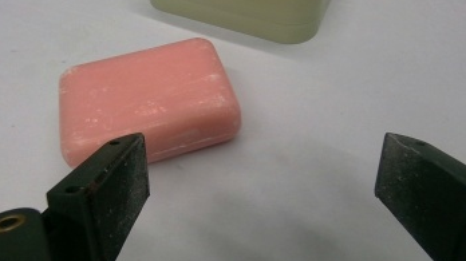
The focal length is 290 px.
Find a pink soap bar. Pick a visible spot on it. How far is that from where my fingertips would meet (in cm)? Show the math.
Where the fingertips would meet: at (260, 154), depth ≈ 11.2 cm
Pink soap bar: at (156, 93), depth ≈ 12.6 cm
Ahead = object depth - fingertip depth = 12.6 - 11.2 = 1.4 cm
Right of the fingertips ≈ -4.4 cm
Down from the fingertips ≈ -2.6 cm
Distance = sqrt(ahead^2 + right^2 + down^2) = sqrt(1.4^2 + (-4.4)^2 + (-2.6)^2) = 5.3 cm
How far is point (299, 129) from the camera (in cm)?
15.0
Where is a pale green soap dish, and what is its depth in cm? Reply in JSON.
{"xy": [271, 7], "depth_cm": 16.7}
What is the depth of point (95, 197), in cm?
6.4
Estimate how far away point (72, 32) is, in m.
0.19
